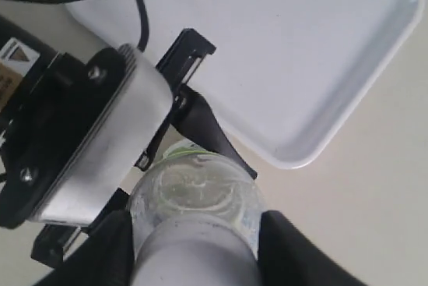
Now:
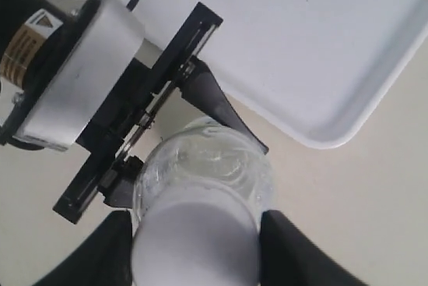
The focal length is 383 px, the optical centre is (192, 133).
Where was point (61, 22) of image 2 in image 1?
[37, 54]
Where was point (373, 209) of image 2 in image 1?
[328, 223]
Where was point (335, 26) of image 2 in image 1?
[304, 46]
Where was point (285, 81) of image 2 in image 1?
[253, 97]
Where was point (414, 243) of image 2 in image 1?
[361, 253]
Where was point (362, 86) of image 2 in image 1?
[325, 108]
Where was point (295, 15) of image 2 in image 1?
[266, 30]
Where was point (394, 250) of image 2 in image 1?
[344, 260]
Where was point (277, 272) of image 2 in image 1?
on the gripper
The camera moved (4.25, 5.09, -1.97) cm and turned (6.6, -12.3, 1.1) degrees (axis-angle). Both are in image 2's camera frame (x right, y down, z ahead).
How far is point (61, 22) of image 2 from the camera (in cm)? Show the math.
Match in image 1: (37, 54)
Lens distortion: small
With the camera's turn undone = (37, 54) rotated by (-6.6, 12.3, -1.1) degrees = (127, 105)
Parallax in y = 105 - 22 = 83 px
Pixels from centre = 105 - 133 = -28 px
Depth = (focal length * move down - pixels from centre * move ahead) / parallax = (383 * 5.09 - (-28) * (-1.97)) / 83 = (1949.47 - 55.16) / 83 = 1894.31 / 83 = 22.8 cm
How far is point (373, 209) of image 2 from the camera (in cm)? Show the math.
Match in image 1: (328, 223)
Lens distortion: small
With the camera's turn undone = (328, 223) rotated by (-6.6, 12.3, -1.1) degrees = (440, 280)
Parallax in y = 280 - 209 = 71 px
Pixels from centre = 280 - 133 = 147 px
Depth = (focal length * move down - pixels from centre * move ahead) / parallax = (383 * 5.09 - 147 * (-1.97)) / 71 = (1949.47 - (-289.59)) / 71 = 2239.06 / 71 = 31.5 cm
